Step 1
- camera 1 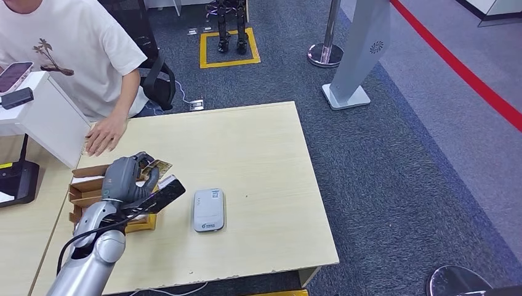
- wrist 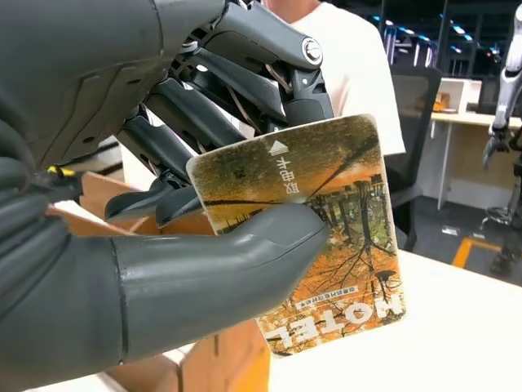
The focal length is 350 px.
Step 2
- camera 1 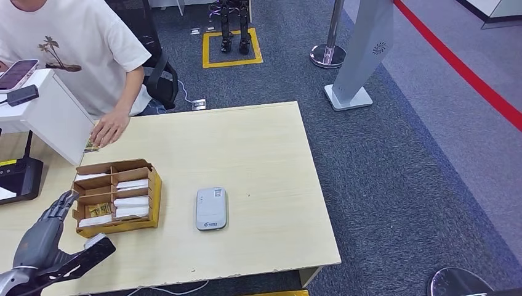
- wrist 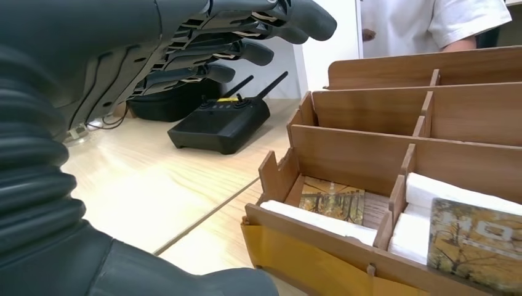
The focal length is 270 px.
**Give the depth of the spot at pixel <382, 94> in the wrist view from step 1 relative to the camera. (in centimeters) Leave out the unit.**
66.7

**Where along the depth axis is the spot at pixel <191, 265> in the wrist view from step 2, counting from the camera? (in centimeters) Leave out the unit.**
24.9

